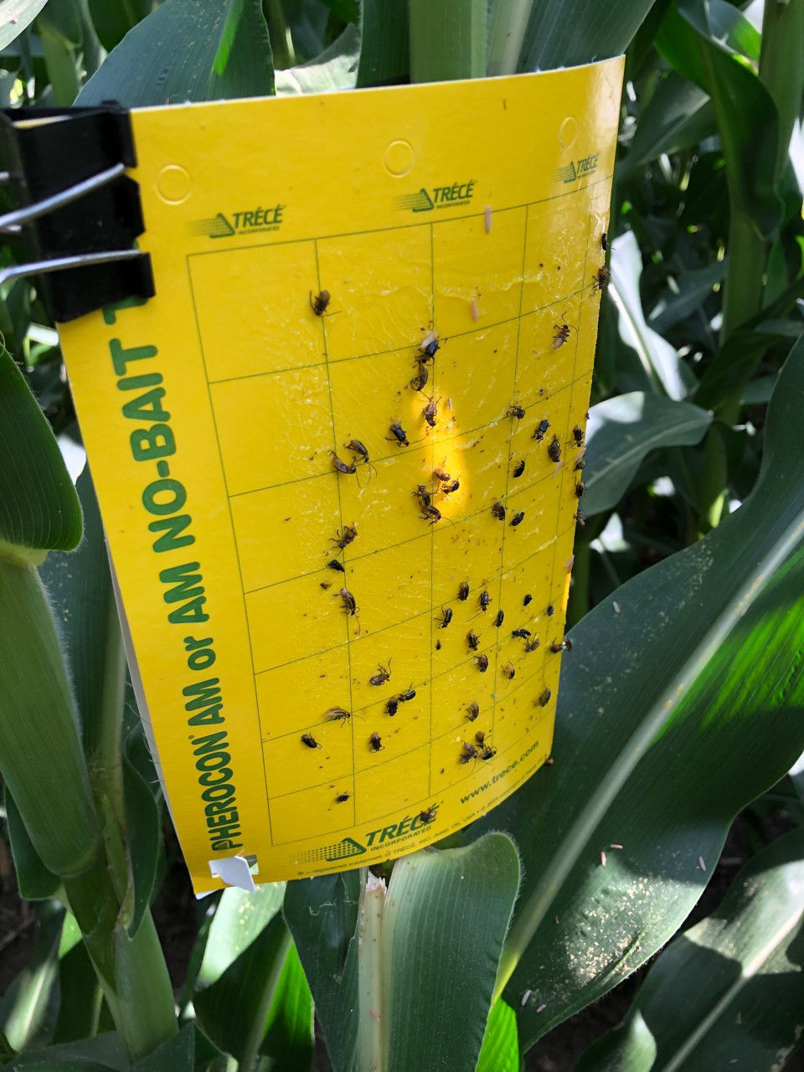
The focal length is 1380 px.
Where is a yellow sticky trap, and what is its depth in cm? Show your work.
Pixel: (421, 490)
Edges: (293, 876), (395, 91)
Size in the image = sqrt((395 - 293)^2 + (876 - 91)^2) = 792 px
Real size ≈ 27.2 cm
Distance from the camera = focal length * real size / size in the image = 1380 * 27.2 / 792 = 47.4 cm
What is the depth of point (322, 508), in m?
0.474
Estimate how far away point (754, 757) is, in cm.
67.8
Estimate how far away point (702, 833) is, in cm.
68.4
